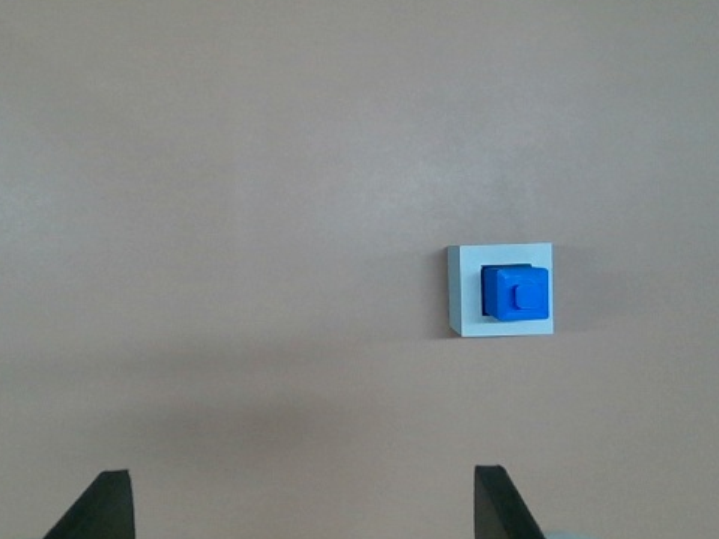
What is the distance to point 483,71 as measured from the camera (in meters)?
0.634

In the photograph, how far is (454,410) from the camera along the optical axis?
0.652 meters

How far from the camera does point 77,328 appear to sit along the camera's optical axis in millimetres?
647

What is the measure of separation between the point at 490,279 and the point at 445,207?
0.130 meters

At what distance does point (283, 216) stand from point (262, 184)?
0.042 metres

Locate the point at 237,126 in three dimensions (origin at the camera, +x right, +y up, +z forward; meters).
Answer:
(-0.136, 0.159, 0.637)

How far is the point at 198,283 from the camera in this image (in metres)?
0.645

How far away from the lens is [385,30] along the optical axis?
2.072ft

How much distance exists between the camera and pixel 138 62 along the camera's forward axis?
2.075ft

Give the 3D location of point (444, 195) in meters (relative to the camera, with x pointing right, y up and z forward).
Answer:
(0.093, 0.082, 0.641)

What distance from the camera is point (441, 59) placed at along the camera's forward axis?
2.078 feet

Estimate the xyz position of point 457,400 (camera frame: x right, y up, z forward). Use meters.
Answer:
(0.110, -0.147, 0.652)

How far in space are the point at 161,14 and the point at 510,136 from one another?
1.344ft

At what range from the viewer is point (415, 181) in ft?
2.101

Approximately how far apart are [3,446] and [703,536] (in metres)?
0.808

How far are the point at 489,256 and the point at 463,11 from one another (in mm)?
278

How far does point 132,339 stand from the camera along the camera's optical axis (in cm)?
64.8

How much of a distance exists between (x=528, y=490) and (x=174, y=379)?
42.0 centimetres
